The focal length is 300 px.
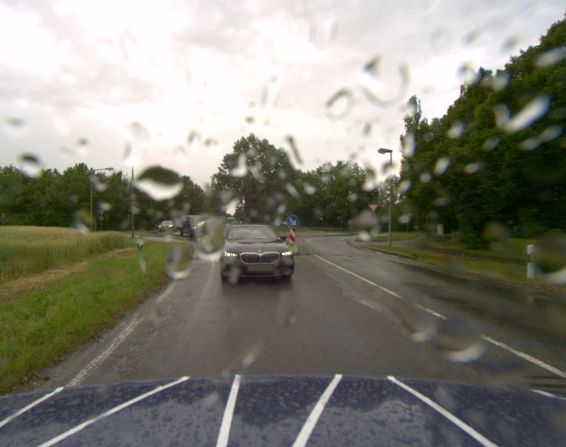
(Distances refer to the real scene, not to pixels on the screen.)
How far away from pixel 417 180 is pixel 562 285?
12367mm

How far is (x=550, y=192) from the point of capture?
15297 mm

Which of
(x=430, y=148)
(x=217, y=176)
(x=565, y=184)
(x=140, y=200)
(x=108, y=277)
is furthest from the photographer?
(x=140, y=200)

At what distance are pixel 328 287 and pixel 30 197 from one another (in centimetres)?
6103

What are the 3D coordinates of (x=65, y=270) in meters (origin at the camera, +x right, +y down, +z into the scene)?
(-7.54, 1.63, 9.19)

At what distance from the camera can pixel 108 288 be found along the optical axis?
635 centimetres

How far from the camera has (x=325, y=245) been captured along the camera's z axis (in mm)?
20597

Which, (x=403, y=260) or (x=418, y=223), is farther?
(x=418, y=223)

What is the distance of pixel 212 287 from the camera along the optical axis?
24.2 ft

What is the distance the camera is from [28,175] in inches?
2084

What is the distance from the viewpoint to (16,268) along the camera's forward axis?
7.75 metres

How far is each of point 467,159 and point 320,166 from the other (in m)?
52.4

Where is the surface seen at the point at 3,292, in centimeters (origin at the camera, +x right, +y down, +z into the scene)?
(-674, 166, 618)

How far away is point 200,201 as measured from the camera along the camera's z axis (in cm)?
5702

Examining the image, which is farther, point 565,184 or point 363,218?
point 363,218

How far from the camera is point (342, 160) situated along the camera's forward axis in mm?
68342

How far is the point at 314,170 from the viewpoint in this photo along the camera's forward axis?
2727 inches

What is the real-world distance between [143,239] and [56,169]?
4655 centimetres

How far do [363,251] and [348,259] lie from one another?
4115 mm

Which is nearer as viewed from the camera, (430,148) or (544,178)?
(544,178)

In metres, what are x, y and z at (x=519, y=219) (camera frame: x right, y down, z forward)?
(11.48, -0.21, 16.77)

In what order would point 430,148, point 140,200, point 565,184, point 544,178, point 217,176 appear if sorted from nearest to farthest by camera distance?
point 544,178
point 565,184
point 430,148
point 217,176
point 140,200

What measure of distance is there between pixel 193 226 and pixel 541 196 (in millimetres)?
21393
